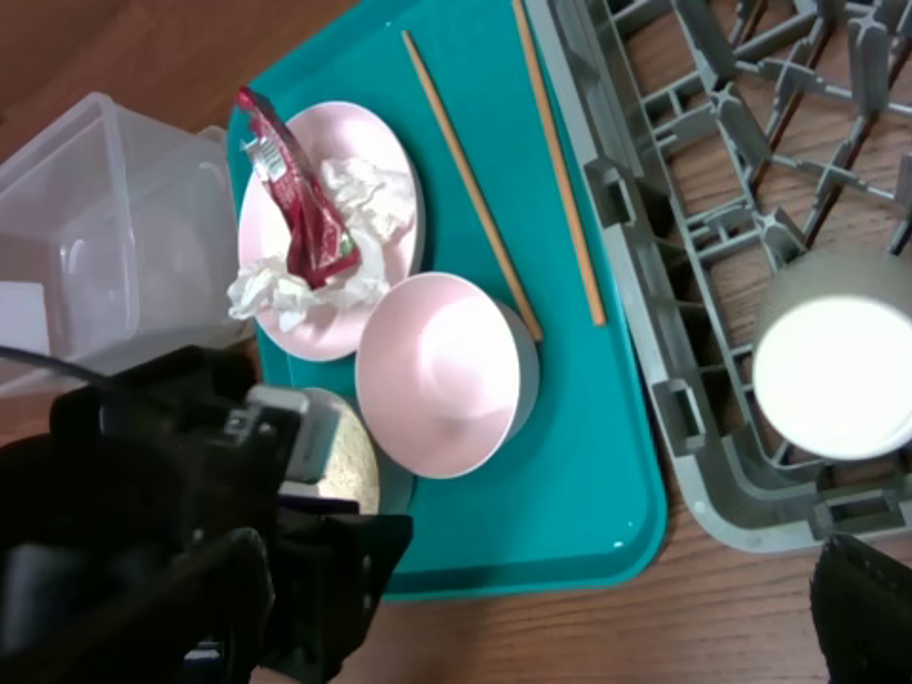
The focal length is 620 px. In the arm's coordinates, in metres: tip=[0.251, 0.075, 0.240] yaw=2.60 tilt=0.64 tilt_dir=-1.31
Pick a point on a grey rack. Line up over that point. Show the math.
Grey rack: pixel (768, 500)
Going straight down, the gripper lands at: (769, 407)
Offset right in the picture ≈ 0.009 m
Offset up in the picture ≈ -0.032 m
Picture right, in the arm's axes = (cos(yaw), sin(yaw)) = (cos(2.60), sin(2.60)) = (-0.857, 0.516)
Picture up, in the arm's axes = (-sin(yaw), cos(yaw)) = (-0.516, -0.857)
Move = offset right × picture right + offset up × picture up = 0.009 × (-0.857, 0.516) + (-0.032) × (-0.516, -0.857) = (0.009, 0.032) m
New position = tip + move = (0.251, 0.075) + (0.009, 0.032) = (0.260, 0.107) m
Distance to move = √(0.009² + 0.032²) = 0.033 m
Lined up before moving (within 0.02 m)? 0.033 ≥ 0.02, so no
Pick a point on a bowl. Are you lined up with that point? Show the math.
Bowl: pixel (449, 361)
Going straight down, the gripper lands at: (769, 407)
Offset right in the picture ≈ -0.198 m
Offset up in the picture ≈ 0.019 m
Picture right, in the arm's axes = (cos(yaw), sin(yaw)) = (cos(2.60), sin(2.60)) = (-0.857, 0.516)
Picture up, in the arm's axes = (-sin(yaw), cos(yaw)) = (-0.516, -0.857)
Move = offset right × picture right + offset up × picture up = -0.198 × (-0.857, 0.516) + 0.019 × (-0.516, -0.857) = (0.160, -0.118) m
New position = tip + move = (0.251, 0.075) + (0.160, -0.118) = (0.411, -0.043) m
Distance to move = √(0.160² + (-0.118)²) = 0.199 m
Lined up (within 0.02 m)? 0.199 ≥ 0.02, so no
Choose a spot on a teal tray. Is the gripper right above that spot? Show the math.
Teal tray: pixel (546, 523)
Going straight down, the gripper lands at: (769, 407)
Offset right in the picture ≈ -0.131 m
Offset up in the picture ≈ -0.080 m
Picture right, in the arm's axes = (cos(yaw), sin(yaw)) = (cos(2.60), sin(2.60)) = (-0.857, 0.516)
Picture up, in the arm's axes = (-sin(yaw), cos(yaw)) = (-0.516, -0.857)
Move = offset right × picture right + offset up × picture up = -0.131 × (-0.857, 0.516) + (-0.080) × (-0.516, -0.857) = (0.154, 0.001) m
New position = tip + move = (0.251, 0.075) + (0.154, 0.001) = (0.405, 0.076) m
Distance to move = √(0.154² + 0.001²) = 0.154 m
Lined up (within 0.02 m)? 0.154 ≥ 0.02, so no
